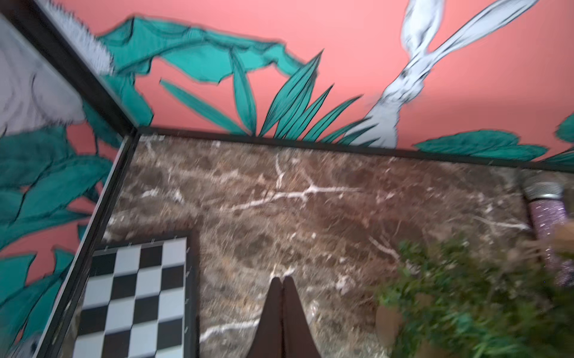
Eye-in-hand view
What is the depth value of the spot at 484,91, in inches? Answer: Close to 14.0 inches.
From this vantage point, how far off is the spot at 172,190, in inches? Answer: Depth: 14.6 inches.
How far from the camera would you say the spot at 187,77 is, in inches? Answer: About 13.3 inches.
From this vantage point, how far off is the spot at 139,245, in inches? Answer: It's about 11.9 inches away.
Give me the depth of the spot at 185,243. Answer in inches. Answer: Roughly 12.2 inches from the viewpoint.
